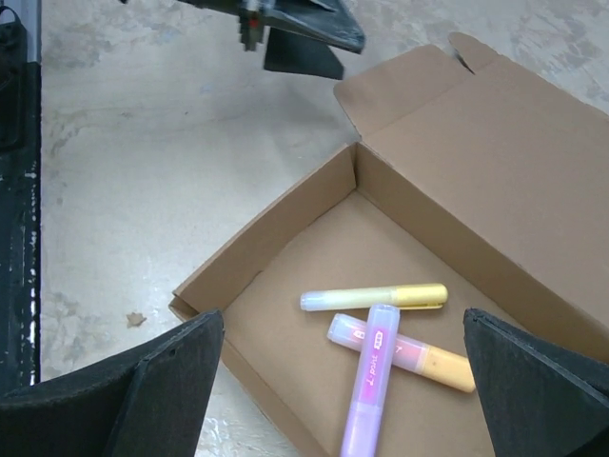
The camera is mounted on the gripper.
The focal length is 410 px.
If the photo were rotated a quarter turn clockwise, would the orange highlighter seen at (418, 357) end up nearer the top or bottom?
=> Bottom.
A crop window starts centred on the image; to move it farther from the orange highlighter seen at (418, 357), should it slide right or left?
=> Left.
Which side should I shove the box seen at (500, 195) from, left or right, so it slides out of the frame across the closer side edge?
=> Left.
